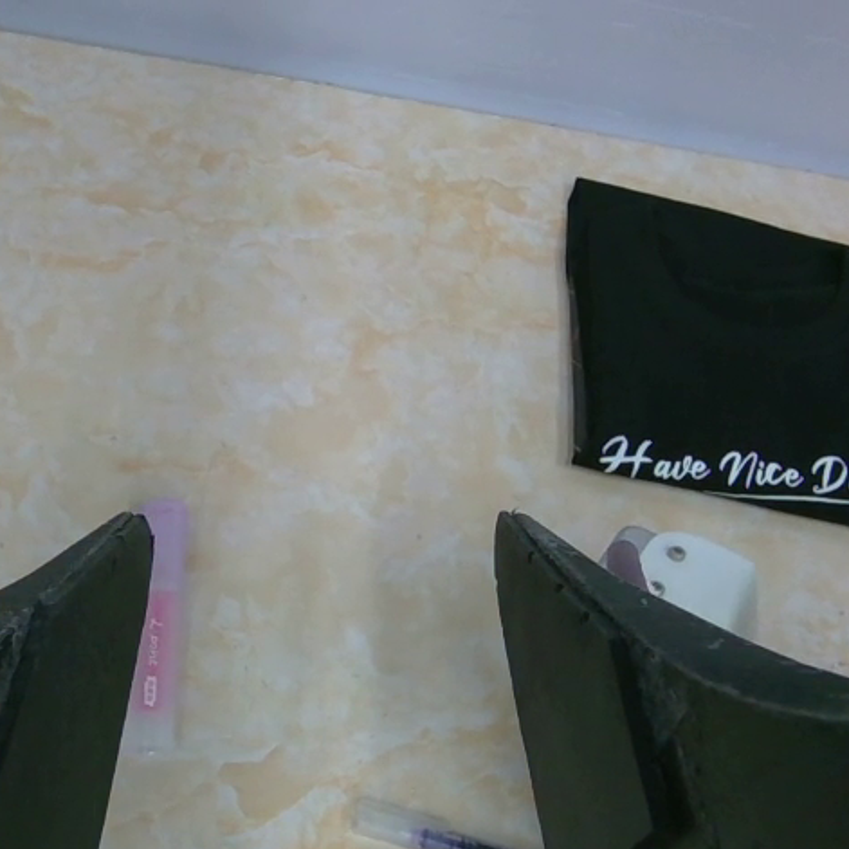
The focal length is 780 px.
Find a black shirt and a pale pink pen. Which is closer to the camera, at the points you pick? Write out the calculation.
Black shirt: pixel (777, 392), depth: about 46.3 cm
Pale pink pen: pixel (157, 680), depth: about 35.7 cm
Compare the depths: 35.7 < 46.3
Closer to the camera: pale pink pen
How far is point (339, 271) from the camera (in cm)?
48.5
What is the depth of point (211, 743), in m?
0.353
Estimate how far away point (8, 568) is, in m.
0.373
